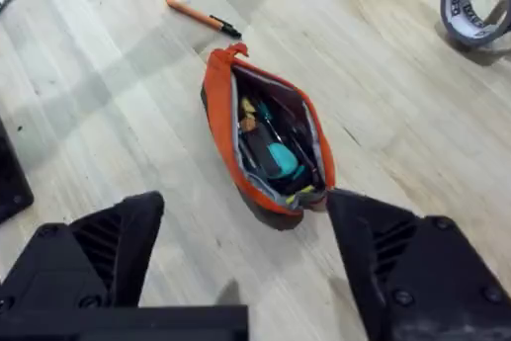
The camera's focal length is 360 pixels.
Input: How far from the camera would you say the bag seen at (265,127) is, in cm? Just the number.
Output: 43.1
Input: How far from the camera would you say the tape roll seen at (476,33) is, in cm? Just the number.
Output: 46.2
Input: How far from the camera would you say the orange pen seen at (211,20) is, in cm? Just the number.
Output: 54.1
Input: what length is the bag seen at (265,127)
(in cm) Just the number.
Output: 20.6
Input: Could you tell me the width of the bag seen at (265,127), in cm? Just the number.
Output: 11.0
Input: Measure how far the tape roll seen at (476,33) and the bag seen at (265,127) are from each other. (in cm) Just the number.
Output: 30.2
